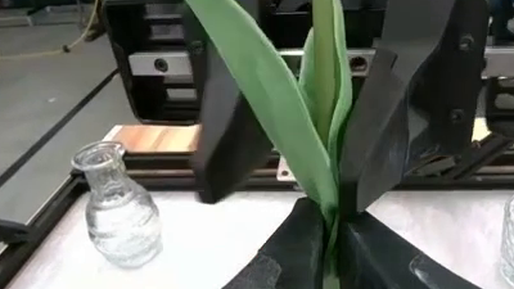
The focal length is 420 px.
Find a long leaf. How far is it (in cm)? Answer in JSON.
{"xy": [265, 78], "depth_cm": 9.8}
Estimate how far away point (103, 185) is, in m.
0.407
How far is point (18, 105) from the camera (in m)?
2.953
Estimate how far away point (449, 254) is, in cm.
43.7
